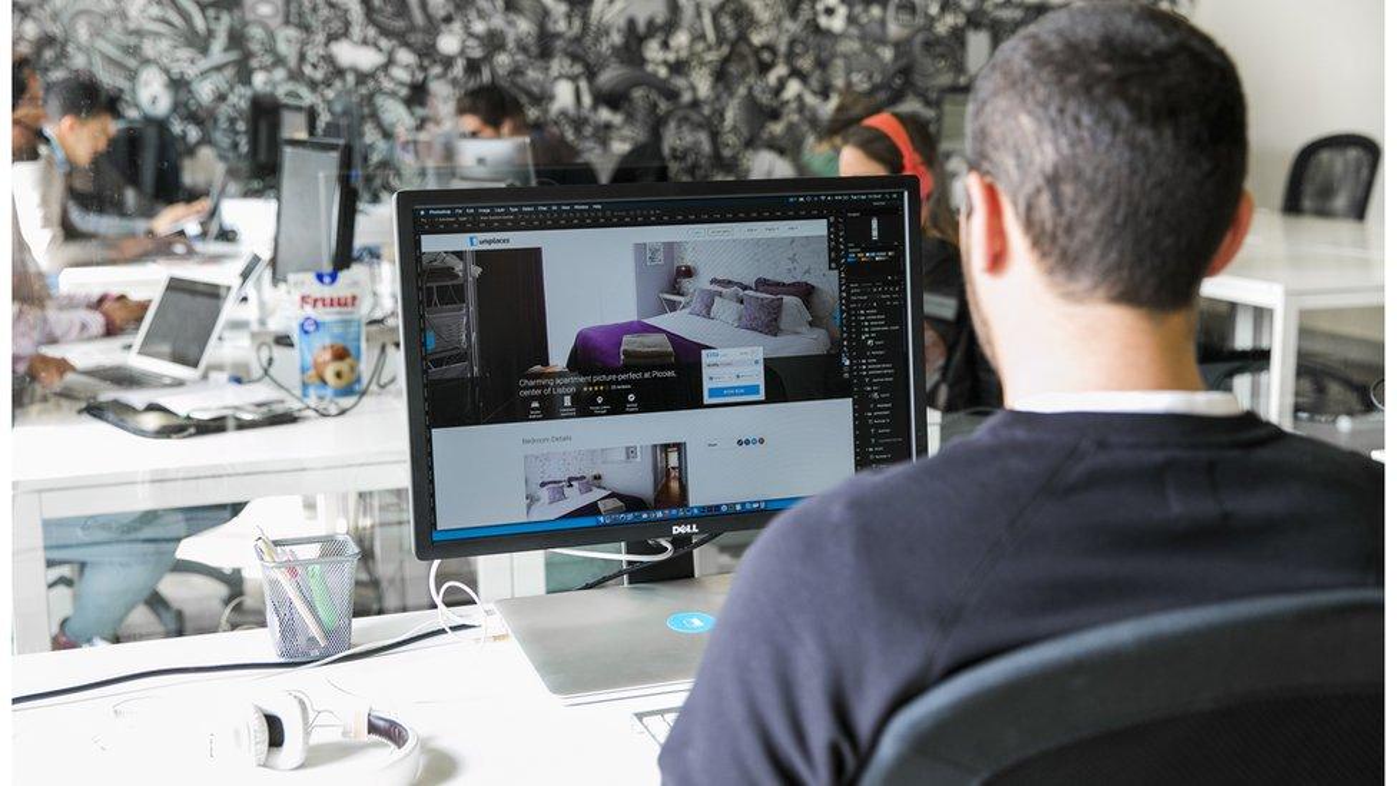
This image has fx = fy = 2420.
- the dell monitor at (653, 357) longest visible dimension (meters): 0.49
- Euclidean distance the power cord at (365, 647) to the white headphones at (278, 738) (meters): 0.30
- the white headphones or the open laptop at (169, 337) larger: open laptop
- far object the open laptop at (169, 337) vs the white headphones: open laptop
